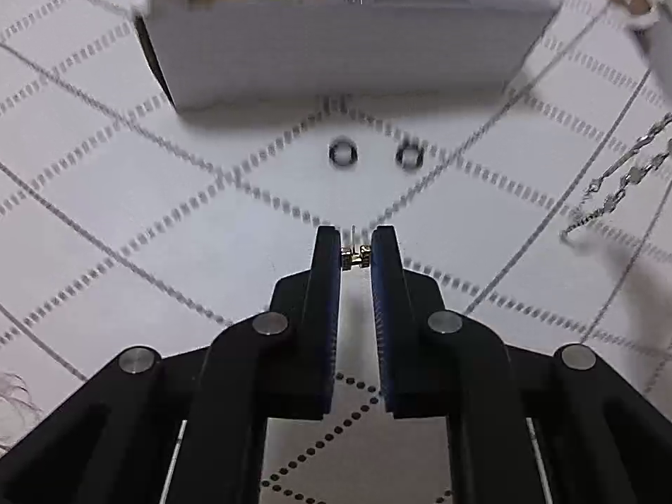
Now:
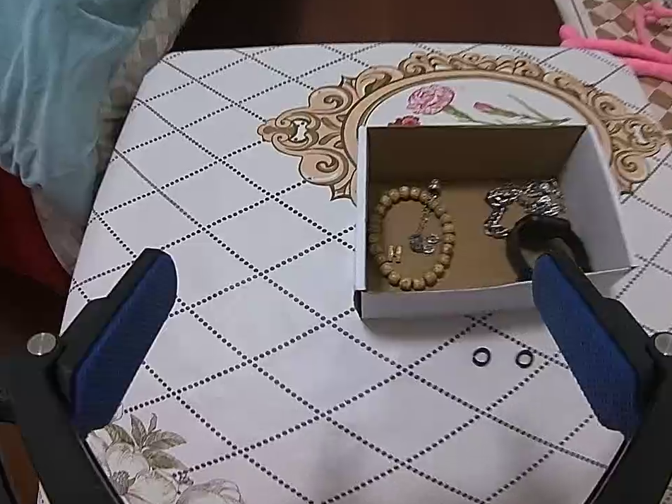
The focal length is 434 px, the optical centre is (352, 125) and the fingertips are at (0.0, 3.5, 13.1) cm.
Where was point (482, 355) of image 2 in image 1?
[343, 152]
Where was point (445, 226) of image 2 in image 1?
out of view
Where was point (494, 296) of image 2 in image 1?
[345, 22]
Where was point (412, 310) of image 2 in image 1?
[240, 79]
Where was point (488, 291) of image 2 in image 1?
[333, 5]
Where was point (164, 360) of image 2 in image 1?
out of view
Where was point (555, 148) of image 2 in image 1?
out of view
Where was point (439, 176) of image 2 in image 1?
out of view
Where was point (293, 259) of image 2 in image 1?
[87, 50]
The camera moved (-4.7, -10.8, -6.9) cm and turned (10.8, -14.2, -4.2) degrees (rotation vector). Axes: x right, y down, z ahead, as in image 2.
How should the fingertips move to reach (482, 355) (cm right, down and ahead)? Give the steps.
Match in image 1: (343, 152)
Lens distortion: too large to triangulate
Depth by eye ≈ 26.2 cm
Right of the camera ≈ 9.0 cm
Down from the camera ≈ 16.0 cm
From the fingertips = (right, down, depth) - fingertips = (9.0, 16.0, 26.2) - (0.0, 3.5, 13.1) = (9.0, 12.5, 13.1) cm
Is that point where the fingertips would close? no
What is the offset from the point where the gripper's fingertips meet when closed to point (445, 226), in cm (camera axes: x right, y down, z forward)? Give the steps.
Match in image 1: out of view, so can't triangulate
Depth by eye ≈ 31.9 cm
Right of the camera ≈ 7.1 cm
Down from the camera ≈ 7.6 cm
From the fingertips = (right, down, depth) - fingertips = (7.1, 7.6, 31.9) - (0.0, 3.5, 13.1) = (7.1, 4.1, 18.8) cm
Is that point where the fingertips would close? no
